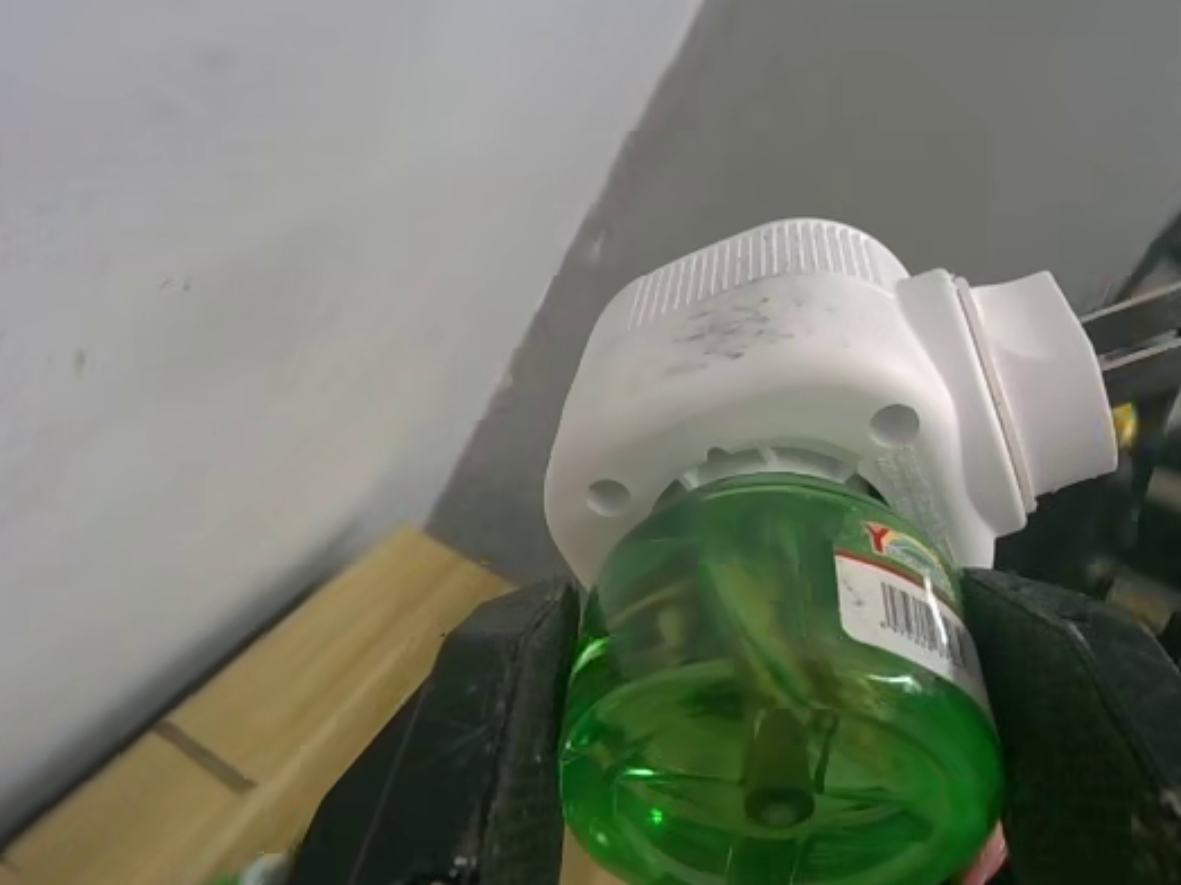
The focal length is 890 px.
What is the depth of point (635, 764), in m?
0.08
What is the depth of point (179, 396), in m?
0.26
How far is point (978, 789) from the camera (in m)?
0.08
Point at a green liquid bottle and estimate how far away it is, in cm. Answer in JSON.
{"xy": [780, 748], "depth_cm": 7.8}
